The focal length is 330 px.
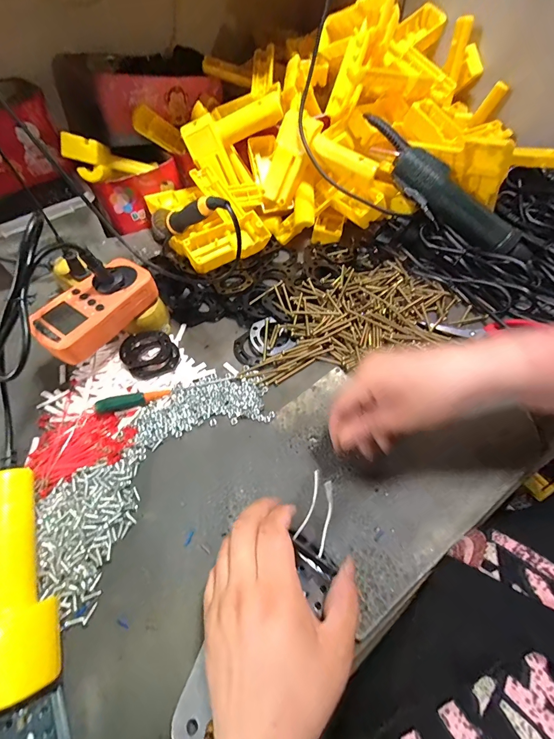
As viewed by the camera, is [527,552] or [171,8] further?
[171,8]

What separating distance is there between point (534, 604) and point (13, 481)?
0.365 meters

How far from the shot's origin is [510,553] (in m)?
0.218

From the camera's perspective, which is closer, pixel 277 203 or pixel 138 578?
pixel 138 578

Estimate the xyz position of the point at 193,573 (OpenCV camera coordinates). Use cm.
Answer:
(-6.9, 16.9, 27.2)

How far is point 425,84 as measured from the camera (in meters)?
0.466

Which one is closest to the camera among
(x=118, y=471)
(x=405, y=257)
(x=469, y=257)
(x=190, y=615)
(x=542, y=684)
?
(x=542, y=684)

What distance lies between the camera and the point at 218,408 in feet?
1.153

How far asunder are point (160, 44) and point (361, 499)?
2.616 ft

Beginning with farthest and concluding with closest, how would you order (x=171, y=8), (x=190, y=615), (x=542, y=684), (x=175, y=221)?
(x=171, y=8) → (x=175, y=221) → (x=190, y=615) → (x=542, y=684)

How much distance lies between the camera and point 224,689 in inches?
7.40

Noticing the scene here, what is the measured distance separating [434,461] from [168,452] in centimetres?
26.6

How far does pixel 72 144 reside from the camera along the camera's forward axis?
0.427 metres

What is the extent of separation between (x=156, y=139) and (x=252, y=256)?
0.243 m

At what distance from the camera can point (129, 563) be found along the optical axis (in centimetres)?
27.7

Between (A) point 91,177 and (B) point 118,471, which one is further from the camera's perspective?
(A) point 91,177

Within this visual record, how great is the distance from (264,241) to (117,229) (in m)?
0.247

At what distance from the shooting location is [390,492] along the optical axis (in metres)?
0.303

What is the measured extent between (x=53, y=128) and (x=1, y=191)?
0.114 meters

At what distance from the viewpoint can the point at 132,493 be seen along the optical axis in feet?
1.001

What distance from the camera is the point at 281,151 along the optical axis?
46.3cm

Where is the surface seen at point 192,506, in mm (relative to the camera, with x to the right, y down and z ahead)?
(-77, 125, 302)

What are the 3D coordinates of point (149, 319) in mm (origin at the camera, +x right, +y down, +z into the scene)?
(-150, -59, 389)
